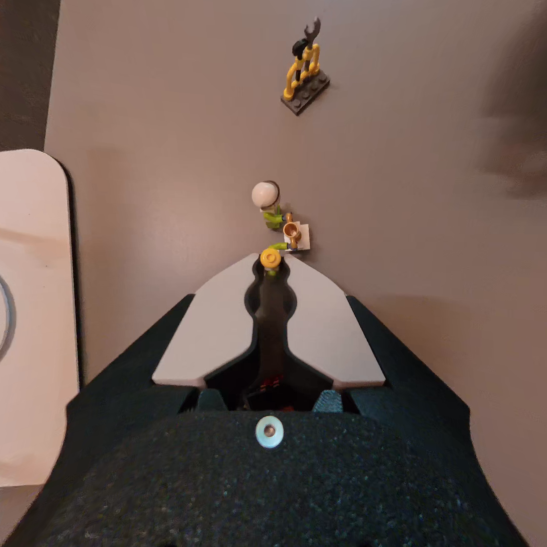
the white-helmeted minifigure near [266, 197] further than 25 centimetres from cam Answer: nope
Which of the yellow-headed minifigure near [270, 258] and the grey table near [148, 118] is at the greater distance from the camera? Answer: the grey table
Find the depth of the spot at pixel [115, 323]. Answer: around 15.9 centimetres
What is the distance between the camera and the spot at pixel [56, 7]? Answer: around 16.8 centimetres
